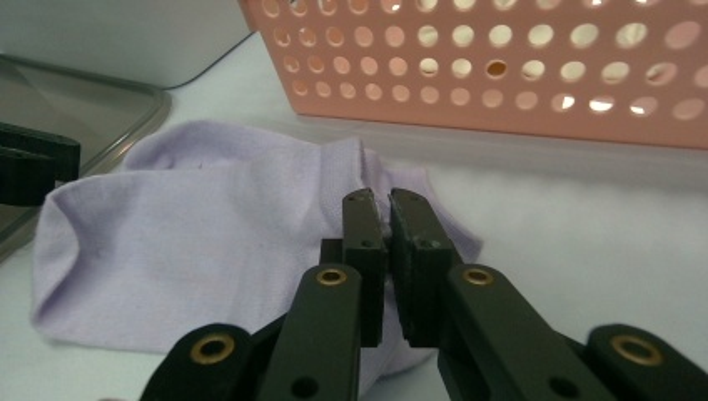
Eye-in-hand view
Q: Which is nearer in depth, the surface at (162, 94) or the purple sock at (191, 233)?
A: purple sock at (191, 233)
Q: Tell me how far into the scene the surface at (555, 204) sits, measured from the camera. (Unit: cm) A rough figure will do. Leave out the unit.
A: 15
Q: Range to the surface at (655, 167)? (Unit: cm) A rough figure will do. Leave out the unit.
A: 16
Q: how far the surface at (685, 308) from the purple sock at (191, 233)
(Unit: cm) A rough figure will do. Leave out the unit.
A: 19
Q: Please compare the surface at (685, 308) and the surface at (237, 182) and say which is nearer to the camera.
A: surface at (685, 308)
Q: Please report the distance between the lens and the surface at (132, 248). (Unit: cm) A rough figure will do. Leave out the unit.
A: 17
